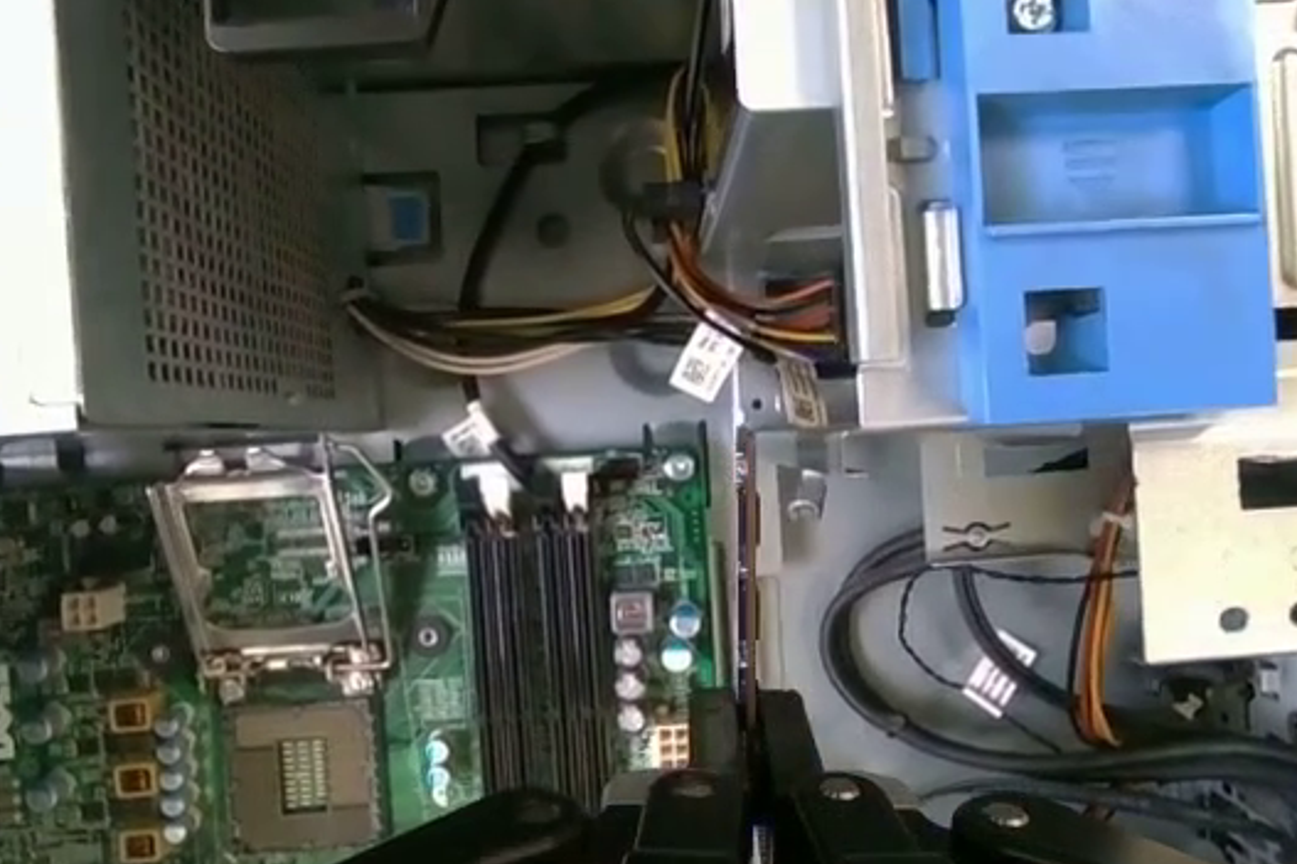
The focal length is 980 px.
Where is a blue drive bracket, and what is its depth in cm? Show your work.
Pixel: (1079, 23)
Opposite edges: (947, 142), (1259, 120)
Apparent size = √((1259 − 947)² + (142 − 120)²) = 313 px
Real size ≈ 4.0 cm
Depth = focal length × real size ÷ apparent size = 980 × 4.0 ÷ 313 = 12.5 cm
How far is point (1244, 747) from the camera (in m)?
0.243
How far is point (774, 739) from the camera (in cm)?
14.3
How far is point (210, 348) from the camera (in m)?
0.173
